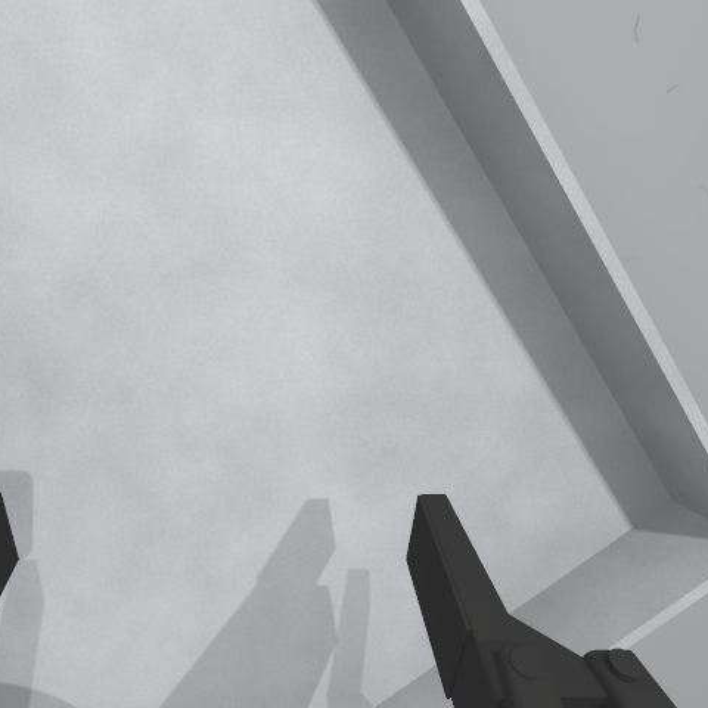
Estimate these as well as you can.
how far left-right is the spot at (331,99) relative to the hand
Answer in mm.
30 mm to the right.
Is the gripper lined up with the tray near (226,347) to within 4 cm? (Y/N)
Y.
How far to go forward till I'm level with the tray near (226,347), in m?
0.046 m.
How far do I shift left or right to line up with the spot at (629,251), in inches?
4.7 in to the right.
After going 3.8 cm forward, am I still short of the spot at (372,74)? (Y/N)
Y.
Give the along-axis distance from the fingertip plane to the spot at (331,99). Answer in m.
0.068 m.
